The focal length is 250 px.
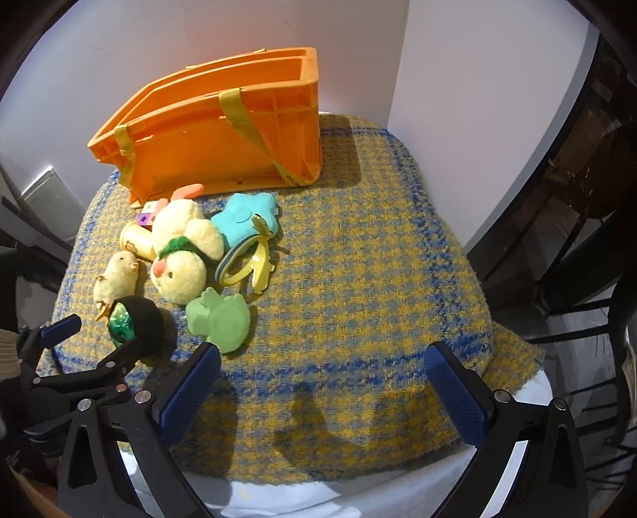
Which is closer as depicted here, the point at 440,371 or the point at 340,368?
the point at 440,371

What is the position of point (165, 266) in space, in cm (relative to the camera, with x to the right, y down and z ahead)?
(-13.8, -0.4, 17.7)

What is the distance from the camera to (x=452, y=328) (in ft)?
0.60

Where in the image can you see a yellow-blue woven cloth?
[358,259]

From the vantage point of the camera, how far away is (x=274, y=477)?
0.13 meters

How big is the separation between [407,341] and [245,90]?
0.25m

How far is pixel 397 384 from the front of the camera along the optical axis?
6.52 inches

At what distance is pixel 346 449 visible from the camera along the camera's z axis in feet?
0.46

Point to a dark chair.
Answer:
[589,238]

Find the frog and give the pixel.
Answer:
(219, 318)

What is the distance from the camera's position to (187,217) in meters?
0.20

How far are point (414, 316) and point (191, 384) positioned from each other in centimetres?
17.2

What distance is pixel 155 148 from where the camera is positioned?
0.628 ft

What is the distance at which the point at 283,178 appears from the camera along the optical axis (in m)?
0.26

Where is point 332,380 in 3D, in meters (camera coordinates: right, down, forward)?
(0.005, 0.082, 0.170)

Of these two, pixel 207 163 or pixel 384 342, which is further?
pixel 207 163

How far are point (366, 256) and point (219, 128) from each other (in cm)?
19.3

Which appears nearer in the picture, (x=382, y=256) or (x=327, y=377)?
(x=327, y=377)

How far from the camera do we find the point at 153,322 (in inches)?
6.59

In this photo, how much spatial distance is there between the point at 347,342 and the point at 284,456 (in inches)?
4.07
